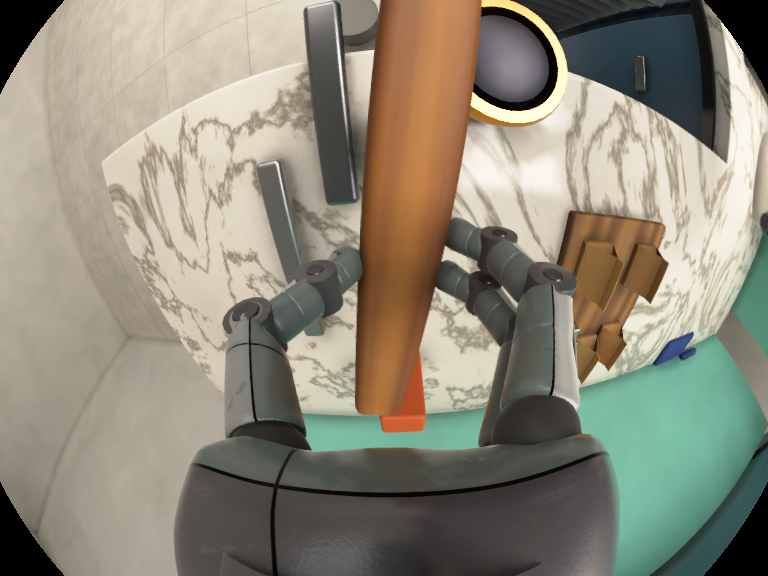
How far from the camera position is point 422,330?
14.3 cm

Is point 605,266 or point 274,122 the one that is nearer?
point 274,122

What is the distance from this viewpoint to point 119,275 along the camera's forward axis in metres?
1.438

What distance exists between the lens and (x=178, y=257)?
0.301 m

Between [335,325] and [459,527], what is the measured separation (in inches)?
14.04

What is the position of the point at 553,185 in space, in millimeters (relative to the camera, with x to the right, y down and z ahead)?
(195, -118, 238)

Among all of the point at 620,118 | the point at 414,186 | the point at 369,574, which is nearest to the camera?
the point at 369,574

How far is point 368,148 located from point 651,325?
0.720 metres

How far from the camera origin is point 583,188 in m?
0.235

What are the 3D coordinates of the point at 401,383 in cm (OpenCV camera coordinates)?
(1.2, 6.6, 17.0)

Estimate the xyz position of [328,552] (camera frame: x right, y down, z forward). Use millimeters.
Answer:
(-6, 29, 18)

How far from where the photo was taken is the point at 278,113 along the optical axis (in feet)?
0.670

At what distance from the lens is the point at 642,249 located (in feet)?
0.790

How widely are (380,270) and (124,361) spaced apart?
3166 millimetres

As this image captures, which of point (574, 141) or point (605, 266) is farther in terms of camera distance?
point (605, 266)

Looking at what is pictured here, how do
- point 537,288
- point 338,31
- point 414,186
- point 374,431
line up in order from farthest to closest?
1. point 374,431
2. point 338,31
3. point 414,186
4. point 537,288

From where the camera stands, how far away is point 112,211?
1.104 m

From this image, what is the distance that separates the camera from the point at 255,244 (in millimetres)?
292

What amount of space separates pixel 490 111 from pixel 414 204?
0.450 feet

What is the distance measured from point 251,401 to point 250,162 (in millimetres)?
268

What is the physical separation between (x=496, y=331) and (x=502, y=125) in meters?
0.174

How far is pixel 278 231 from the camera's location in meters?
0.261

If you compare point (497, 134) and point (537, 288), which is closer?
point (537, 288)
